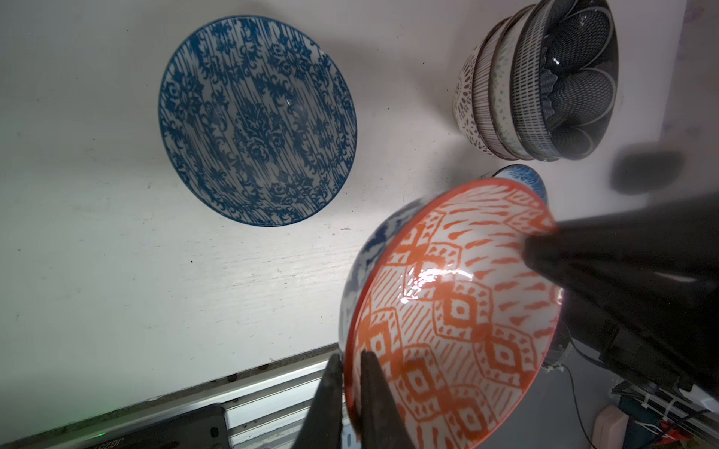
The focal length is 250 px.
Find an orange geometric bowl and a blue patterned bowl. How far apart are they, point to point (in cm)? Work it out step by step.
Orange geometric bowl: at (455, 317), depth ≈ 14.9 cm
Blue patterned bowl: at (255, 109), depth ≈ 19.5 cm
Gap in the image plane ≈ 19.1 cm
Depth gap = 19.5 - 14.9 = 4.6 cm
Distance = sqrt(gap in the image plane^2 + depth gap^2) = sqrt(19.1^2 + 4.6^2) = 19.6 cm
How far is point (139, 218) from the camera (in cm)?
18.8
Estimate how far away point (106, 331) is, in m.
0.193
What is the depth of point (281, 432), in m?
0.265
